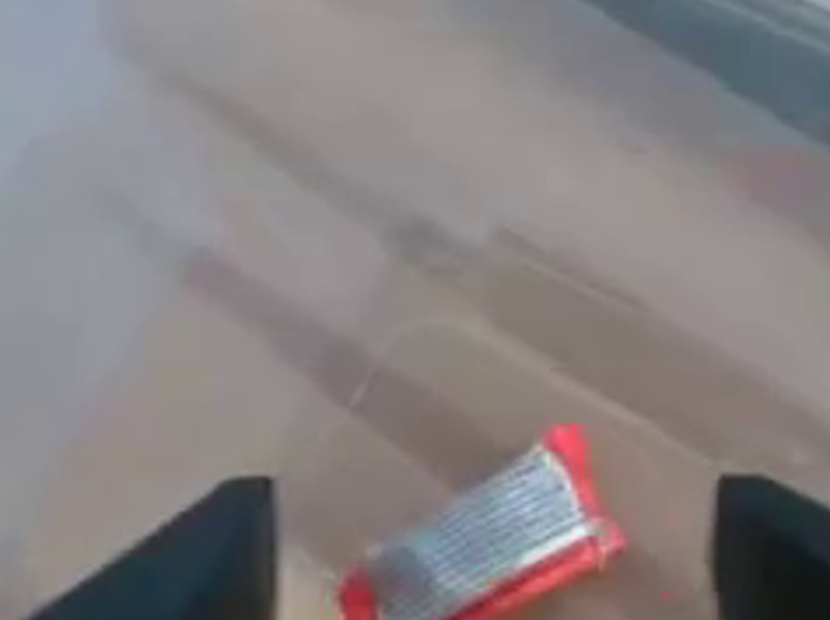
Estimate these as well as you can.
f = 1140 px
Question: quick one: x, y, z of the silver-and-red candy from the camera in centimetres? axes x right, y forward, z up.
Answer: (2.1, 30.7, -5.9)

